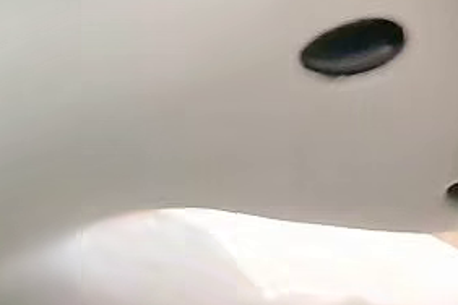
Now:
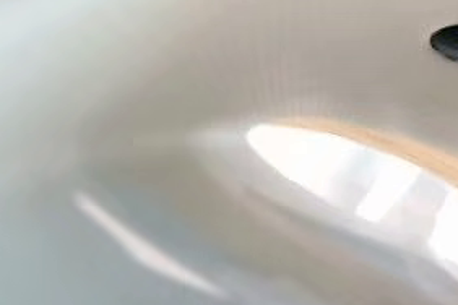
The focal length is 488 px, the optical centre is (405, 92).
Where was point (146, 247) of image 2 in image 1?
out of view
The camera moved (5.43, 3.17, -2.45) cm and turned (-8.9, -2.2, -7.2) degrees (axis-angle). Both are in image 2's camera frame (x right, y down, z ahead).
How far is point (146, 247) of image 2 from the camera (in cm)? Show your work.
In image 1: out of view, so can't triangulate
Estimated depth: about 15.4 cm
